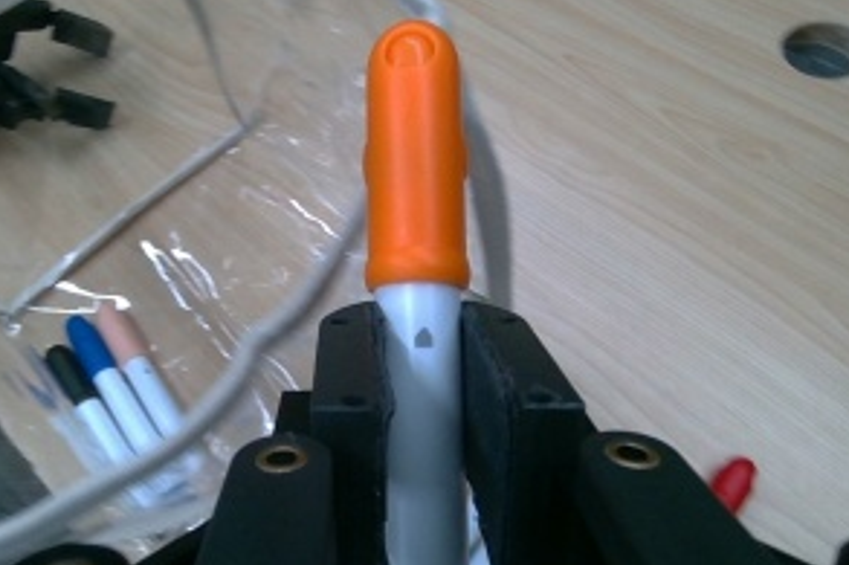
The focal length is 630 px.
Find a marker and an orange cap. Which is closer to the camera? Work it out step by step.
Marker: pixel (114, 323), depth ≈ 36.3 cm
Orange cap: pixel (412, 111), depth ≈ 11.9 cm
Comparison: 11.9 < 36.3
Answer: orange cap
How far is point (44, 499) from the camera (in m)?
0.344
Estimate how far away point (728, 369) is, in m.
0.317
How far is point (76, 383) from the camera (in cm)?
34.6
